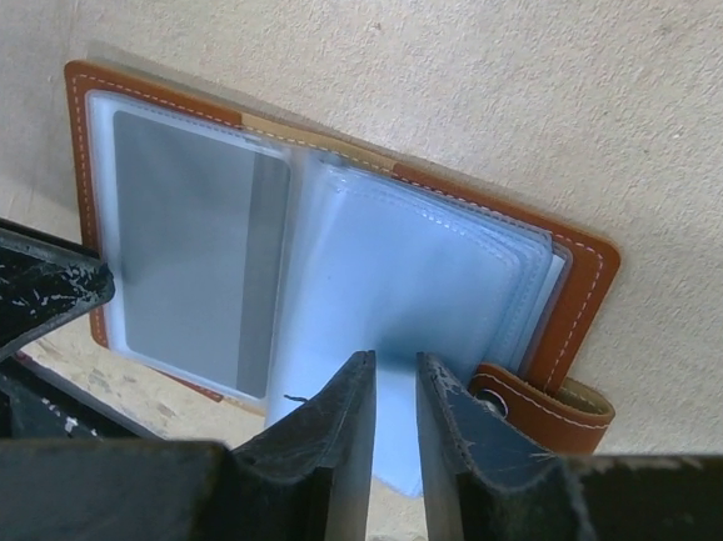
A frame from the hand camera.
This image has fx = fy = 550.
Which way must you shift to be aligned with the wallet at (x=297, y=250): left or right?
Left.
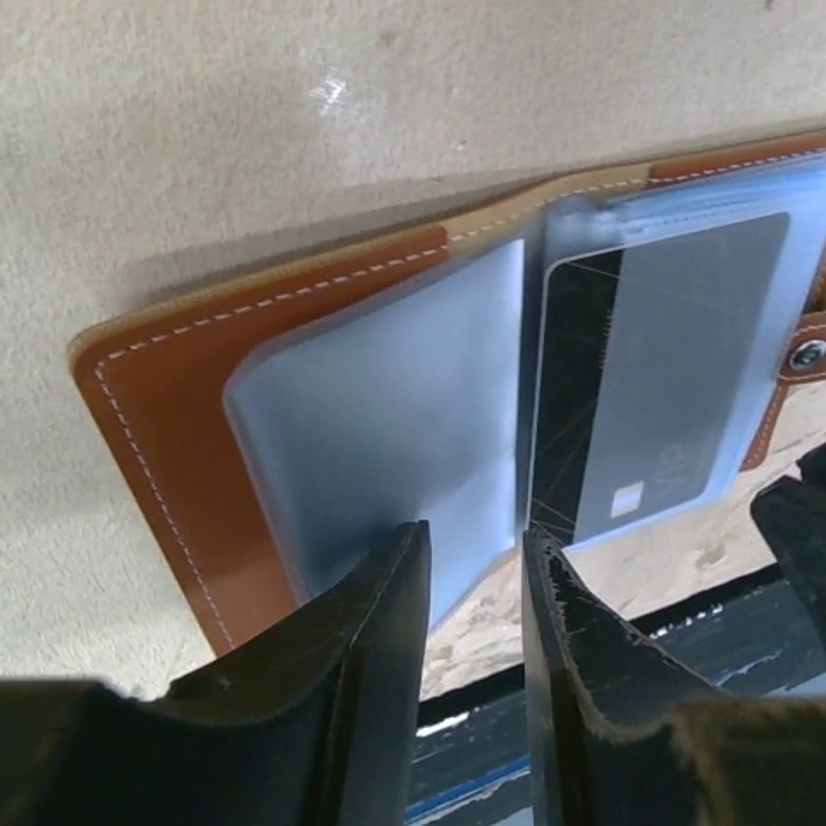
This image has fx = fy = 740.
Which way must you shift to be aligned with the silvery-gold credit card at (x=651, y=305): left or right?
Right.
